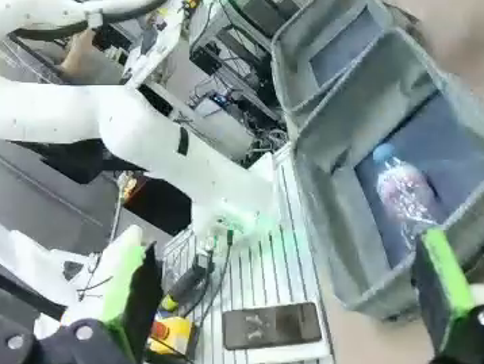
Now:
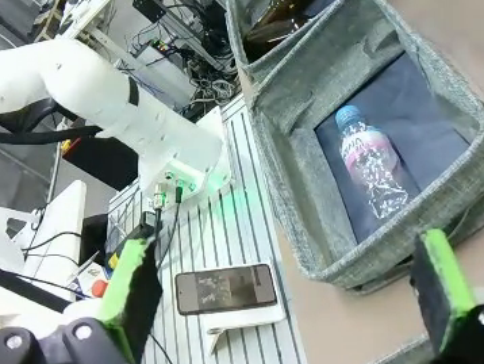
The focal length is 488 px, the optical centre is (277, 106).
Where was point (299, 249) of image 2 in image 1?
[334, 280]
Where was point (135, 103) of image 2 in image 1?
[186, 149]
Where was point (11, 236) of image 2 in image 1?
[68, 277]
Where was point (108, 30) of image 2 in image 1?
[167, 84]
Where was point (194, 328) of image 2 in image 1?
[241, 362]
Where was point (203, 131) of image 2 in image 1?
[253, 176]
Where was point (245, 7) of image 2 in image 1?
[291, 55]
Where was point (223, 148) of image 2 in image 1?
[274, 192]
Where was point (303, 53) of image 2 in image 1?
[341, 95]
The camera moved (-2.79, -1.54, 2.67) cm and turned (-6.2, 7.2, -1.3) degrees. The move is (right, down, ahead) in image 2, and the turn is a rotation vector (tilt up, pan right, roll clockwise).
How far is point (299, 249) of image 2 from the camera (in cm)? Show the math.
In image 1: (334, 280)
Lens distortion: too large to triangulate
Estimated depth ≈ 45.3 cm
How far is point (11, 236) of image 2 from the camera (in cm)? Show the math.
In image 1: (68, 277)
Lens distortion: too large to triangulate
Estimated depth ≈ 113.8 cm
